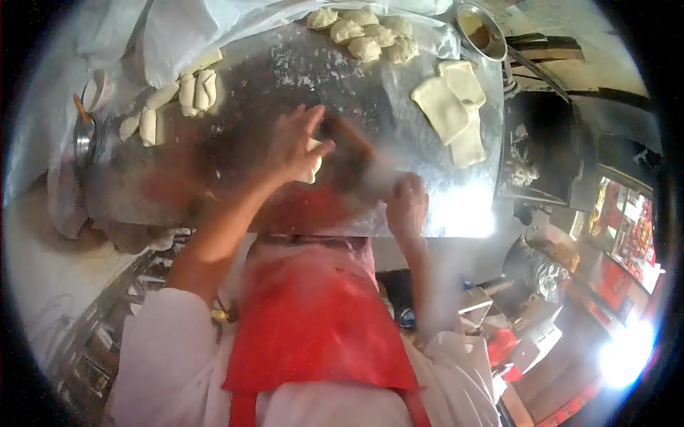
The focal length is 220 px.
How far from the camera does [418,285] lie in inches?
16.41

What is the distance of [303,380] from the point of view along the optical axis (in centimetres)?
15.5

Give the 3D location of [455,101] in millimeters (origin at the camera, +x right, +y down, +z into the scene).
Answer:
(294, -285, 427)

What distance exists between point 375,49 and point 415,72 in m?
0.123

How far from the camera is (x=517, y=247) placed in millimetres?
1515

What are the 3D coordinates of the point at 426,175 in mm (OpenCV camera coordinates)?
(218, -101, 494)

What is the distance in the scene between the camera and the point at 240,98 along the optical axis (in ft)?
1.282

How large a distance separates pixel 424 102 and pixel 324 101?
23.2cm

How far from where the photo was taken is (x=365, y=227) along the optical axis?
51.5cm

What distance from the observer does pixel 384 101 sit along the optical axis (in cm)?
43.0

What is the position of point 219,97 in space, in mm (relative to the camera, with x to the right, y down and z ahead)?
(-261, -266, 384)

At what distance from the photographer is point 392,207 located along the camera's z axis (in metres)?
0.444

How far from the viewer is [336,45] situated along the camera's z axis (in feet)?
1.239

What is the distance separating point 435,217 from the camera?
53.9cm

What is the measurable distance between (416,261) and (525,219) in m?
1.885
